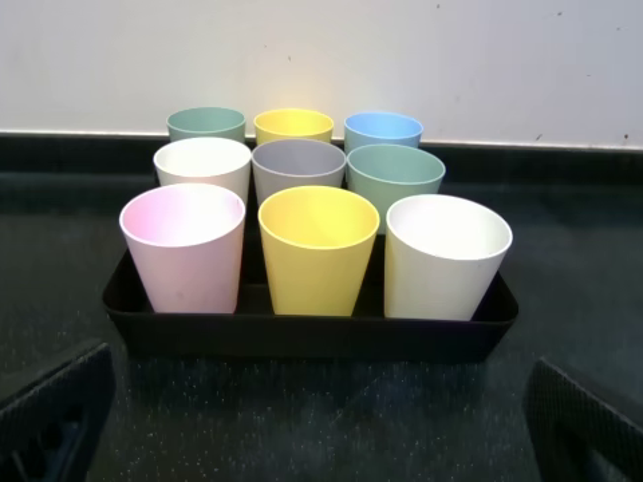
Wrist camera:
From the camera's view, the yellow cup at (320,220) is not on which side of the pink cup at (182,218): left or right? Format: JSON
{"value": "left"}
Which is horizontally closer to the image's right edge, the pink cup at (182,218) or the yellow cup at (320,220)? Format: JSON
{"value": "the yellow cup"}
